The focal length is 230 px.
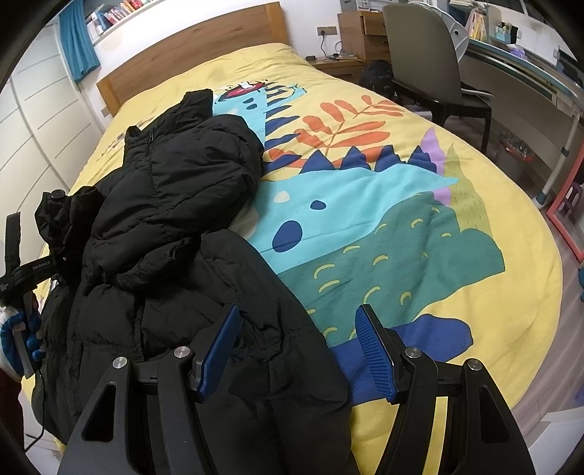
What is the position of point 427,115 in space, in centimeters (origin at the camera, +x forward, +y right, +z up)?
(135.1, 105.4, 97.7)

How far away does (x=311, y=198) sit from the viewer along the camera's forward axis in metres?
0.289

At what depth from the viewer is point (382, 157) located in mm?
320

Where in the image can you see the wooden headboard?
[190,50]

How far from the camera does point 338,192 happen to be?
287 millimetres

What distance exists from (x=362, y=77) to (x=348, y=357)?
1698mm

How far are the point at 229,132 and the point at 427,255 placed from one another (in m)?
0.305

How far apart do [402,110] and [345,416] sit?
0.583 metres

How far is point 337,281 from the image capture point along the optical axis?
221 millimetres

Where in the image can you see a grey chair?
(427, 58)

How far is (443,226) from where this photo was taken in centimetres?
22.6

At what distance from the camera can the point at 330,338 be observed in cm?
19.1

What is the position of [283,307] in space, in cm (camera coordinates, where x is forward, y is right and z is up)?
(18.3, -0.7, -5.8)

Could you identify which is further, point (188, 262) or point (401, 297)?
point (188, 262)

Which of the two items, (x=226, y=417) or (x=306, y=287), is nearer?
(x=226, y=417)

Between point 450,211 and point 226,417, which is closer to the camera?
point 226,417

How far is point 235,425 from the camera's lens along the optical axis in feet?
0.358

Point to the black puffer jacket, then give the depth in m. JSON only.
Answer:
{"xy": [171, 233], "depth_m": 0.226}

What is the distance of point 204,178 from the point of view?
24.4cm

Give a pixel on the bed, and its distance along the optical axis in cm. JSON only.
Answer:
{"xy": [420, 204], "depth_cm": 24.1}

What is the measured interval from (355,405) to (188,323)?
0.165 metres
